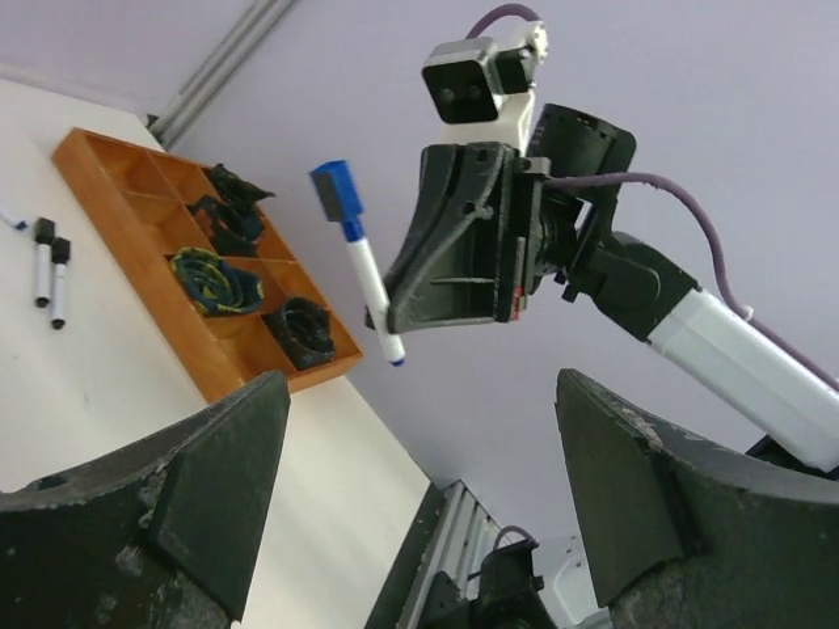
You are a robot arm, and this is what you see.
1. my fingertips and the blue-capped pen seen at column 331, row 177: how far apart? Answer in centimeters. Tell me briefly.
10.0 cm away.
